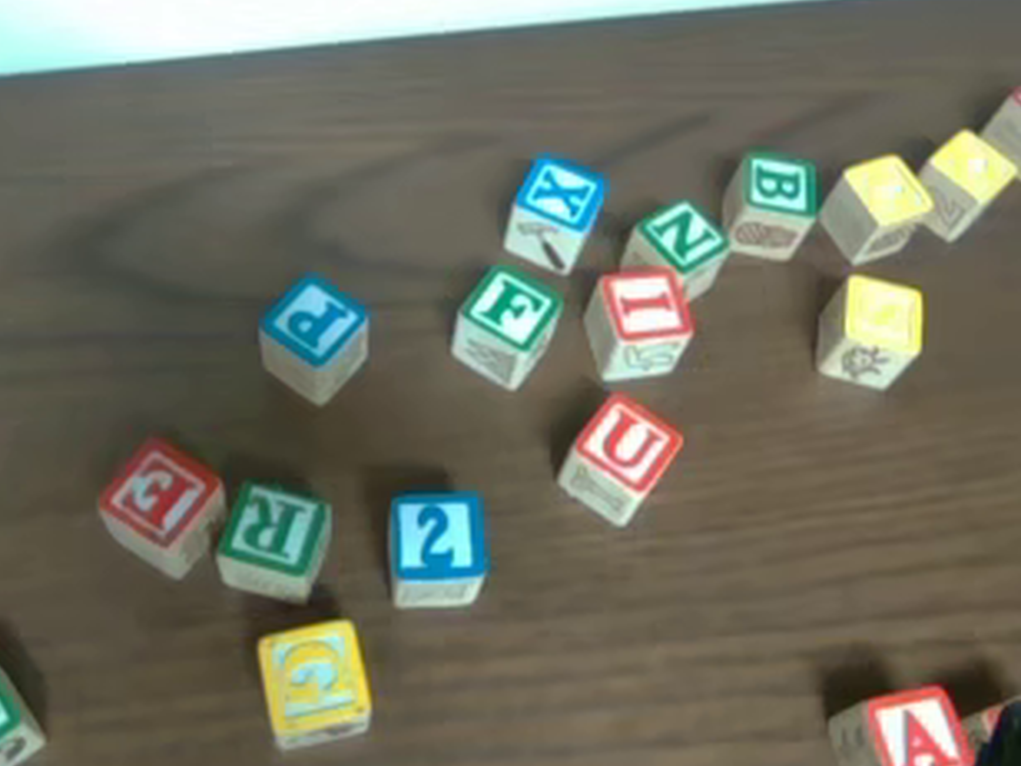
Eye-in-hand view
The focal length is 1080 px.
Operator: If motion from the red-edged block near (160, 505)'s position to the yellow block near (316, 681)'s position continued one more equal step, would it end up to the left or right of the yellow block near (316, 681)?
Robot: right
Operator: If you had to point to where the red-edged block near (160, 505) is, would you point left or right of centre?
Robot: left
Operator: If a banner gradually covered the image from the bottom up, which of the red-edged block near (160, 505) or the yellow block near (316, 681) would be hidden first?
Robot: the yellow block
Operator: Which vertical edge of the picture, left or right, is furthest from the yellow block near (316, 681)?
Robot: right
